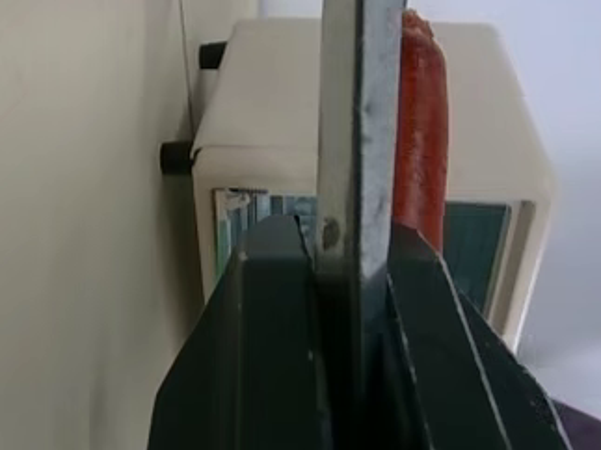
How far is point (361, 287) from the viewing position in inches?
2.59

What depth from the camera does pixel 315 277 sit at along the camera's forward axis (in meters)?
0.069

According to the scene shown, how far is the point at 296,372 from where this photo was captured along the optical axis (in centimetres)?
6.0

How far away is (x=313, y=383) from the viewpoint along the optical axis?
0.195ft

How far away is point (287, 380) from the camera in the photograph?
5.9cm

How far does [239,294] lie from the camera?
2.64 inches

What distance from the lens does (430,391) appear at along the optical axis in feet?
0.199

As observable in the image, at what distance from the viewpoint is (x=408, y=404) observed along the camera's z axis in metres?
0.061

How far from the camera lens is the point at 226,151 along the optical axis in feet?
0.854
